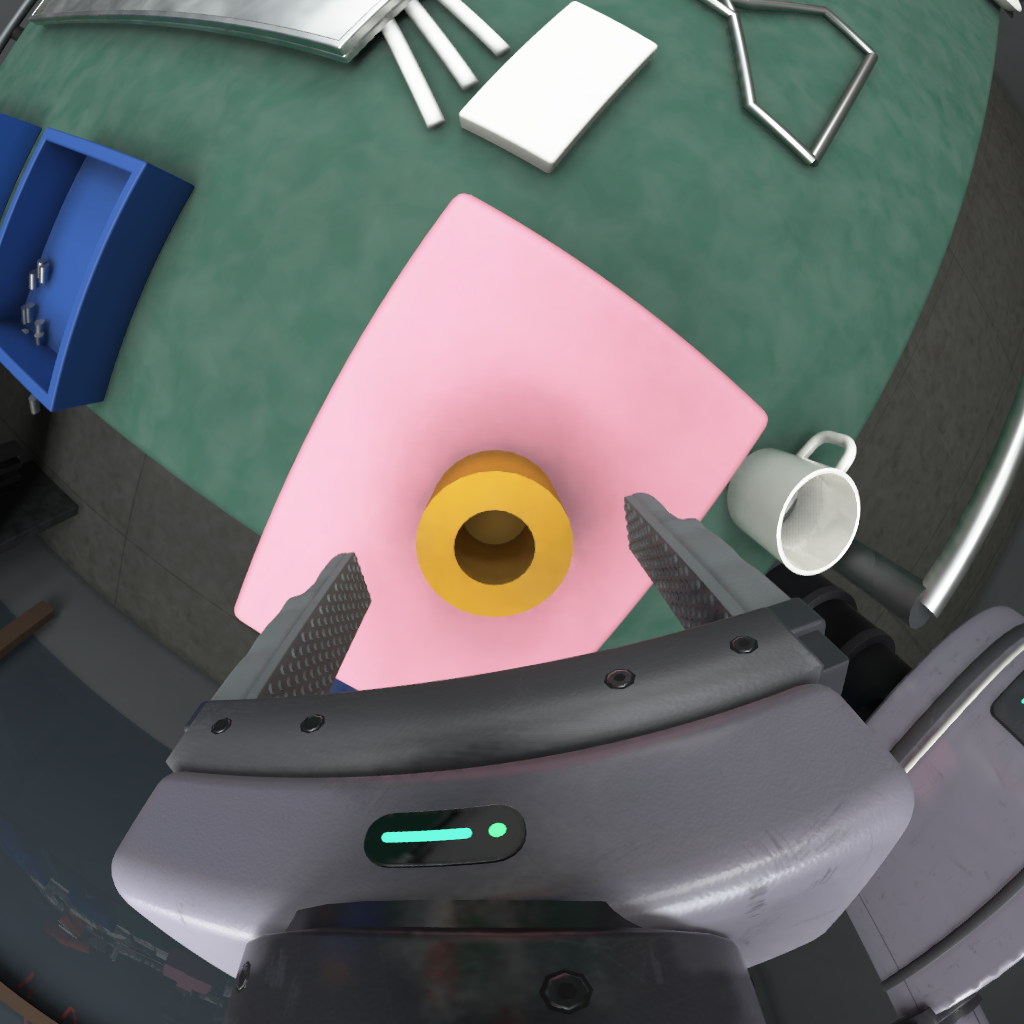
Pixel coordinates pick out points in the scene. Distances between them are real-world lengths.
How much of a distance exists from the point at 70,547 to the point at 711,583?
1957mm

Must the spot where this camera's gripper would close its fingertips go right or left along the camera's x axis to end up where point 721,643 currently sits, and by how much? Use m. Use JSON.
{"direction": "right", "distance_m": 0.041}

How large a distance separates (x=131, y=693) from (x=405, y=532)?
1470 millimetres

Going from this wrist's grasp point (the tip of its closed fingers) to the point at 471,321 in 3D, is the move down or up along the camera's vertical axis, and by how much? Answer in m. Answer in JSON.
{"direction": "up", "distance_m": 0.112}

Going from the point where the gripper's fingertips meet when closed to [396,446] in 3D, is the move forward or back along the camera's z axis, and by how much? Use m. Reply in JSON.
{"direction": "forward", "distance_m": 0.053}

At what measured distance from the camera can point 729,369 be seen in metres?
0.364

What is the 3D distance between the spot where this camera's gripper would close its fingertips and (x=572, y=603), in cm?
10.3

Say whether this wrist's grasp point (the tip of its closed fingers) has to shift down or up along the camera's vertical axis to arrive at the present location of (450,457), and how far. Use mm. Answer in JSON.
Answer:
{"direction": "up", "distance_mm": 45}

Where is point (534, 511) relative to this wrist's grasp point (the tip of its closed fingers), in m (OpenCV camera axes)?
(0.018, -0.016, 0.014)

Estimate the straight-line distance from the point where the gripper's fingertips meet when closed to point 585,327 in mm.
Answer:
125

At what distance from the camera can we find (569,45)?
0.246 m

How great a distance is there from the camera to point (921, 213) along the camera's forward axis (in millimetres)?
304

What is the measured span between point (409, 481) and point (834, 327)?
1.373 ft

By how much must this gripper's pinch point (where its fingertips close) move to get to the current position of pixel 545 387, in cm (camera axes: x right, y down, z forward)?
(2.5, -8.0, 4.6)

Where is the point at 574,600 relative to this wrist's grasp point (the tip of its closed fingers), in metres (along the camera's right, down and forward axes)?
(0.045, 0.036, 0.084)

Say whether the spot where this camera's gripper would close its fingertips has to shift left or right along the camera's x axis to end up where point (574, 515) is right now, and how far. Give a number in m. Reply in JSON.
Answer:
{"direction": "right", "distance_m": 0.042}

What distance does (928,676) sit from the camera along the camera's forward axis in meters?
0.254

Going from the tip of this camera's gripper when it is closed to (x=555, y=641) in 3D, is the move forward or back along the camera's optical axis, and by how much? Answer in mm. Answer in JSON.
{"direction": "forward", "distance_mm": 93}

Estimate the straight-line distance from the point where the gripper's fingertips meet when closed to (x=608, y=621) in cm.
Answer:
12.3

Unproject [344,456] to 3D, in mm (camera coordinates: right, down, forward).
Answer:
(-90, -30, 238)
